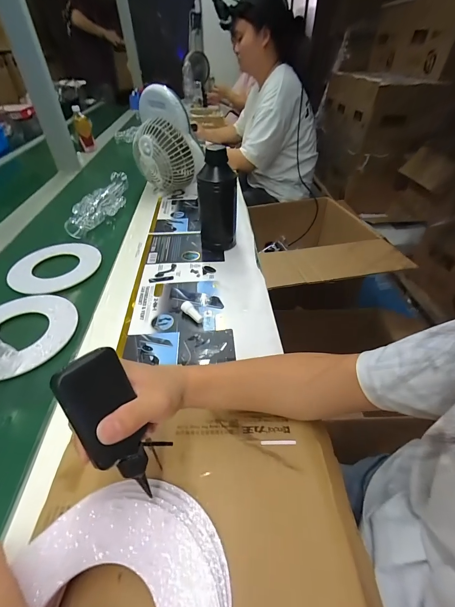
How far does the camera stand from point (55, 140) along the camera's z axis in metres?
1.157

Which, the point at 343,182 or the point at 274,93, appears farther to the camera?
the point at 343,182

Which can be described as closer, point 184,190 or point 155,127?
point 155,127

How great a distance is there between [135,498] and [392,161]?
7.562 feet

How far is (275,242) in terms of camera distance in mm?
1326

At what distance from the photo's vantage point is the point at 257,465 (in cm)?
34.3

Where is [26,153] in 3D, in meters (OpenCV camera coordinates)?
(-0.788, -0.586, 1.124)

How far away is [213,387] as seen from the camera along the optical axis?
0.333m

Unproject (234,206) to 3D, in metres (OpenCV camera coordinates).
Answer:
(0.016, -0.222, 0.658)

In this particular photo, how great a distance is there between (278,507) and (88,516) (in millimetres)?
196

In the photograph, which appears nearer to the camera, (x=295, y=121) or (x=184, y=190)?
(x=184, y=190)

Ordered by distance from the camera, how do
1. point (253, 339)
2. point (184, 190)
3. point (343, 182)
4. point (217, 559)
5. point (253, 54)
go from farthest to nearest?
point (343, 182) → point (253, 54) → point (184, 190) → point (253, 339) → point (217, 559)

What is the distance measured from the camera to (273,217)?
1.242 meters

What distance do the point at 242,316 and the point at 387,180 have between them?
204.9 centimetres

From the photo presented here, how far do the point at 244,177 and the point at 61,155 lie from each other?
78.5cm

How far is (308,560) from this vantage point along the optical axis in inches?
11.64

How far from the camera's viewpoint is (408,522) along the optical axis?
349 mm

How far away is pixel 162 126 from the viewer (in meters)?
0.793

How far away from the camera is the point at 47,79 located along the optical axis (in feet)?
3.350

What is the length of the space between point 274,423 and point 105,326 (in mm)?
360

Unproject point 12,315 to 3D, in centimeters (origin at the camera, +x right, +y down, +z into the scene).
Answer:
(-39.6, 2.2, 52.7)

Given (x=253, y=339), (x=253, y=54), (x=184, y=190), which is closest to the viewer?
(x=253, y=339)

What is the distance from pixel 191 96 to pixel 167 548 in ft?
8.912
